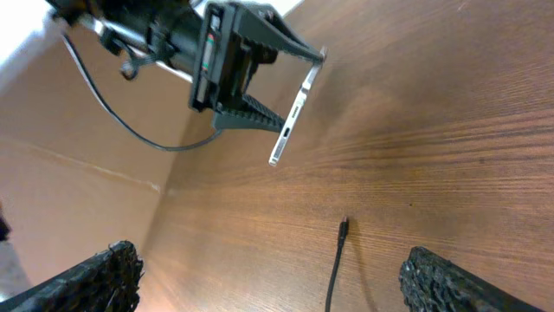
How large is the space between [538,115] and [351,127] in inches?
6.74

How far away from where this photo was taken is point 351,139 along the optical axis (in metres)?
0.332

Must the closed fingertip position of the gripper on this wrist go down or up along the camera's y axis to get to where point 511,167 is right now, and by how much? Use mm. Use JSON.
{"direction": "up", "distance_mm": 26}

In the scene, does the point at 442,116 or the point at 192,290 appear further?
the point at 192,290

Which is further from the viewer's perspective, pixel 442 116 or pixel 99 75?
pixel 99 75

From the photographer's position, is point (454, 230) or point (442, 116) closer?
point (454, 230)

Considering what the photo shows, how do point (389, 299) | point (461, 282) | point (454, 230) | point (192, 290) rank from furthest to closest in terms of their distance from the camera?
1. point (192, 290)
2. point (389, 299)
3. point (454, 230)
4. point (461, 282)

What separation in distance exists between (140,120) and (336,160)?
77.4cm

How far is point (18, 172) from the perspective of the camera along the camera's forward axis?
29.26 inches

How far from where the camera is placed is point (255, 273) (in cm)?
38.1

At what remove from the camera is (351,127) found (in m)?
0.340

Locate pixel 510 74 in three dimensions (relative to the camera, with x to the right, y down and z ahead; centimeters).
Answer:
(18.6, -6.3, 22.0)

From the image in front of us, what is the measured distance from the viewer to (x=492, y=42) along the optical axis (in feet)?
0.792

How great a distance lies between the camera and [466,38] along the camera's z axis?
26.2cm

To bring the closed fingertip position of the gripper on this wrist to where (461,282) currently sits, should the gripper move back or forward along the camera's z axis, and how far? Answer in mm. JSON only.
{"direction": "back", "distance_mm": 26}

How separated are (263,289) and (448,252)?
0.229 m

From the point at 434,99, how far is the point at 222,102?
206 mm

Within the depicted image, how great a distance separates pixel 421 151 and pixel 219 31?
0.207m

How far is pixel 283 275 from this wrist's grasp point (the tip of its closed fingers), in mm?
266

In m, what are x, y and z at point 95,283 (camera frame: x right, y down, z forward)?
(-0.047, 0.034, 0.073)

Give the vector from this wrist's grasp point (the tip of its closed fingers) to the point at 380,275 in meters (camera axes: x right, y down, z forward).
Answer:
(0.093, 0.070, 0.149)

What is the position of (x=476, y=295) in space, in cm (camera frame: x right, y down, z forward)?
(4.6, 3.2, 6.3)

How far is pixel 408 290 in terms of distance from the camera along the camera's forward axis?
0.311 feet

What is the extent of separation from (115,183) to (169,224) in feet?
0.850

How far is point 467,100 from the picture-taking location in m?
0.239

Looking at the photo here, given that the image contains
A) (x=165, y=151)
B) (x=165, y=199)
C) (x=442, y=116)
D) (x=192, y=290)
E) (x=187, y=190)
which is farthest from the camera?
(x=165, y=151)

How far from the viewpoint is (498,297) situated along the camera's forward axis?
0.061 metres
